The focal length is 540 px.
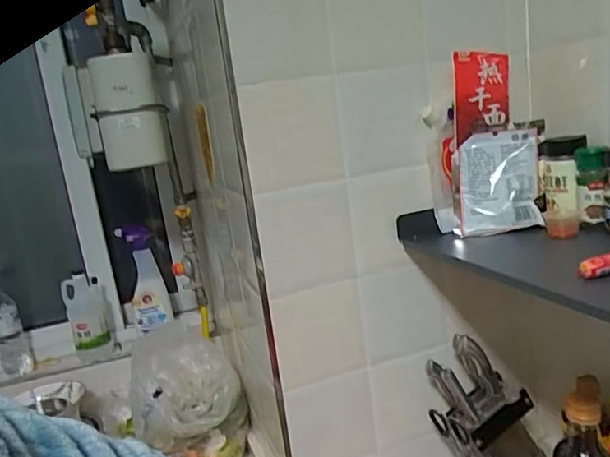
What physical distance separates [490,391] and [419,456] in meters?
0.161

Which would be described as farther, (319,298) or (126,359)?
(126,359)

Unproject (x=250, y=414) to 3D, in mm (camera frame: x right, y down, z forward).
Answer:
(-110, 373, 1074)

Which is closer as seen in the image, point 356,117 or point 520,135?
point 520,135

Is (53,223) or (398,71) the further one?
(53,223)

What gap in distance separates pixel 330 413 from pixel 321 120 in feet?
1.486

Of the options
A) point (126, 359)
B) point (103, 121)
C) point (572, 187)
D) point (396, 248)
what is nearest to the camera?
point (572, 187)

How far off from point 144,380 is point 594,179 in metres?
0.801

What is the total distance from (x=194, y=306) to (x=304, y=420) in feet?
2.183

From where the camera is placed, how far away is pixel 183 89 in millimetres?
1272

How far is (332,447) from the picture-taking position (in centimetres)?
85.7

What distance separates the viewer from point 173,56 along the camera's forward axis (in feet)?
3.994

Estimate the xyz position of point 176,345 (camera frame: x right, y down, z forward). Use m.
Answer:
(-0.270, 0.246, 1.126)

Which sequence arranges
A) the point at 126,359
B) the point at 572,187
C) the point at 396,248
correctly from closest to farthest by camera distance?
the point at 572,187
the point at 396,248
the point at 126,359

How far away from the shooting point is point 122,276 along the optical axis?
1348mm

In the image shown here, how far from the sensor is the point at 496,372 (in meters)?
0.885

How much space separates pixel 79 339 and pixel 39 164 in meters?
0.435

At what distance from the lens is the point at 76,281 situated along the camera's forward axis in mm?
1291

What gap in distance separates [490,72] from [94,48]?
2.465ft

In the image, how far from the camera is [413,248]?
2.702ft

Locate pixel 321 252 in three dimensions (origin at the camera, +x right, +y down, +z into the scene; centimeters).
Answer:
(2.6, 3.8, 83.4)

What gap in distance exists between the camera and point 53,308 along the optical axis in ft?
4.767

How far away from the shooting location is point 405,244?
0.818 m
